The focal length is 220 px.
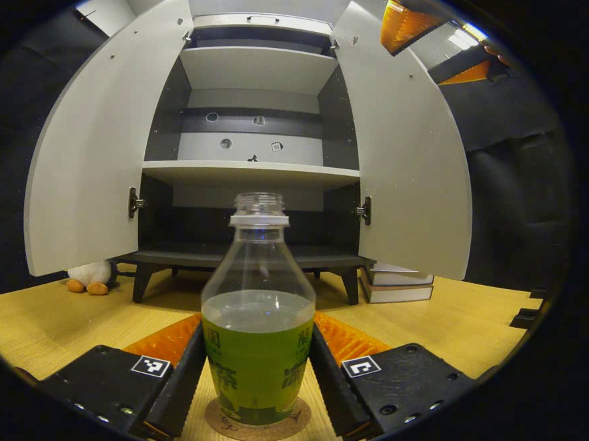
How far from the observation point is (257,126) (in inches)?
25.11

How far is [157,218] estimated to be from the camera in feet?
1.403

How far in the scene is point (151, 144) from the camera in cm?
36.2

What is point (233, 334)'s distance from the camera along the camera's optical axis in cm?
8.2

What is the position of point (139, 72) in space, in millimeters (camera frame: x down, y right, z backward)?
(-305, -256, -210)

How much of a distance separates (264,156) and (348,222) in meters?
0.361

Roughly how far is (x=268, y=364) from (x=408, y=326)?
375 mm

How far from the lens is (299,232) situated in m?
0.664

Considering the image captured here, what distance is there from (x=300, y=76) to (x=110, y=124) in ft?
2.028

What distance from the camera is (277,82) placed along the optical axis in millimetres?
601

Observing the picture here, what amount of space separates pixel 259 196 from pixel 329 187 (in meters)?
0.483

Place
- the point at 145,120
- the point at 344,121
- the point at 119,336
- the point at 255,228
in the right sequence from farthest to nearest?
the point at 344,121 → the point at 145,120 → the point at 119,336 → the point at 255,228

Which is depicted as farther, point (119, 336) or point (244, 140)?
point (244, 140)

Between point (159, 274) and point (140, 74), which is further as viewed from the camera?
point (159, 274)

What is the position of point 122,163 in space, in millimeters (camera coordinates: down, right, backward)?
(-106, -271, -248)

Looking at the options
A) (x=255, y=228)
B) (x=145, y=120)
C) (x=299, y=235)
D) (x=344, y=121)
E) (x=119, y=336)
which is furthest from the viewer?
(x=299, y=235)

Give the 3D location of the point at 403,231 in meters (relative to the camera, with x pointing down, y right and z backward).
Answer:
(0.020, 0.177, -0.310)

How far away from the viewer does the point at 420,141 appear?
25.5 centimetres

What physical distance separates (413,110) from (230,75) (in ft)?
1.967

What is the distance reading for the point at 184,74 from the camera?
18.04 inches

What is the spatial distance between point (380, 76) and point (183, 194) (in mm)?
621

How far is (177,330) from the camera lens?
0.318 feet

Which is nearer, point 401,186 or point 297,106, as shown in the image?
point 401,186
